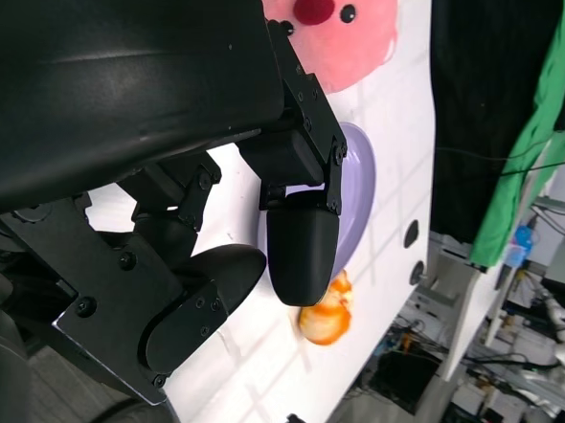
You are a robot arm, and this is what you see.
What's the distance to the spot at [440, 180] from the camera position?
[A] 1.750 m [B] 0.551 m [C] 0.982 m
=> C
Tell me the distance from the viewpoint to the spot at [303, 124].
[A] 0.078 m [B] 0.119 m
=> B
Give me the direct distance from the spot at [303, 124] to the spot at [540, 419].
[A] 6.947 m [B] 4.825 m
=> A
